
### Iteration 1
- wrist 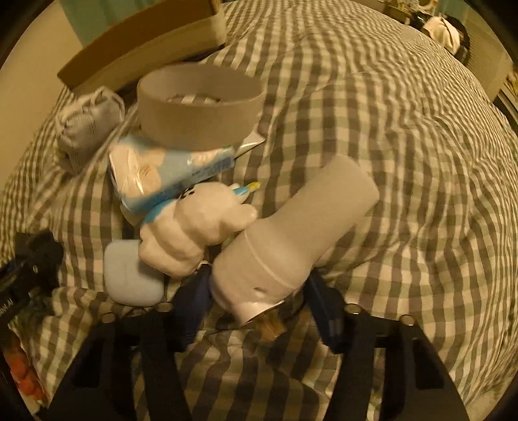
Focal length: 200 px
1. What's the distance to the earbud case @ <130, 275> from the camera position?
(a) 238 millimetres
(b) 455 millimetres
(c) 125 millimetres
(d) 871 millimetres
(c) 125 millimetres
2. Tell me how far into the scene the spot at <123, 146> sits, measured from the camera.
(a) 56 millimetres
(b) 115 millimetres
(b) 115 millimetres
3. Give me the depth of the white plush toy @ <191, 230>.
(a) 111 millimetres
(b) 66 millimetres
(a) 111 millimetres
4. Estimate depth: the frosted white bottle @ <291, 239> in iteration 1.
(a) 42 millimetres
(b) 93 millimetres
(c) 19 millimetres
(b) 93 millimetres

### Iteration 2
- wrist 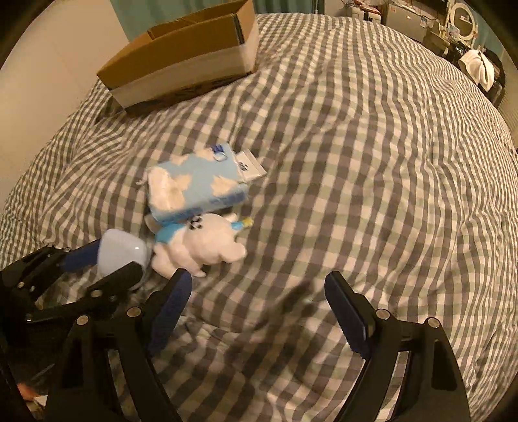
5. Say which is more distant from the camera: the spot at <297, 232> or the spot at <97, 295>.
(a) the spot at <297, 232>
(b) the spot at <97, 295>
(a) the spot at <297, 232>
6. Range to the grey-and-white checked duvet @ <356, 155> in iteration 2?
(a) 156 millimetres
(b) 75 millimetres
(a) 156 millimetres
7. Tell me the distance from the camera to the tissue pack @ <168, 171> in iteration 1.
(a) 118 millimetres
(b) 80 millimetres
(a) 118 millimetres
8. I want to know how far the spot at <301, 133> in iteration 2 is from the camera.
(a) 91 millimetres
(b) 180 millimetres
(b) 180 millimetres
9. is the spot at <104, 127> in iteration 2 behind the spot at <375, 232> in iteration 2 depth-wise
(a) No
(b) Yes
(b) Yes
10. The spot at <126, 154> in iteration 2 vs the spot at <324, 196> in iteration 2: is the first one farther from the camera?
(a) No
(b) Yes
(b) Yes
